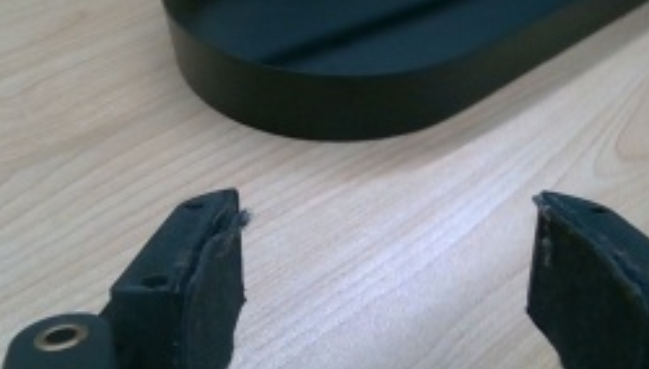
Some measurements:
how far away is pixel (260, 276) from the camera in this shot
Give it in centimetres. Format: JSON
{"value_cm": 17.5}
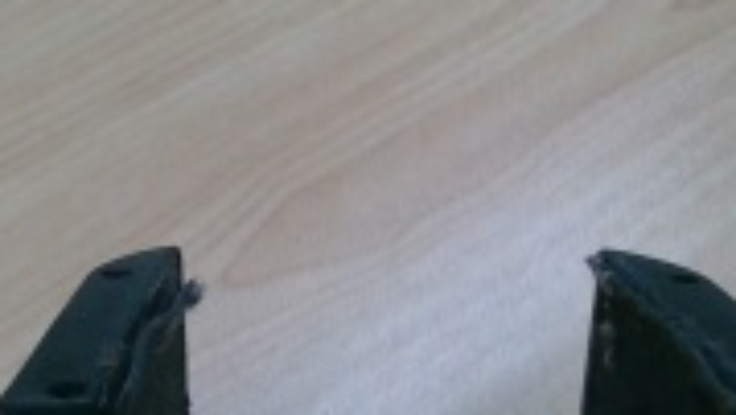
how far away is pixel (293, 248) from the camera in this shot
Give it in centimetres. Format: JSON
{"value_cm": 17.4}
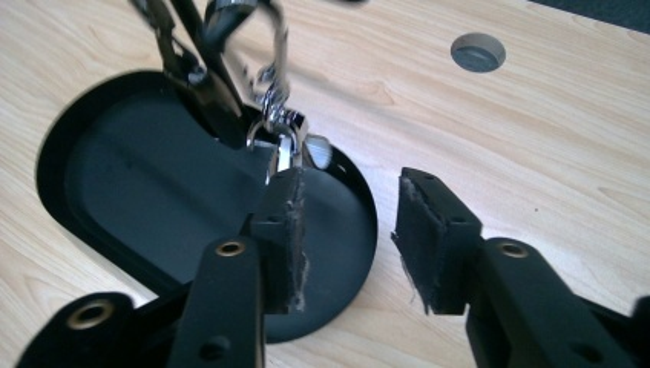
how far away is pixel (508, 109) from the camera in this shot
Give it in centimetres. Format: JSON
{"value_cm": 28.9}
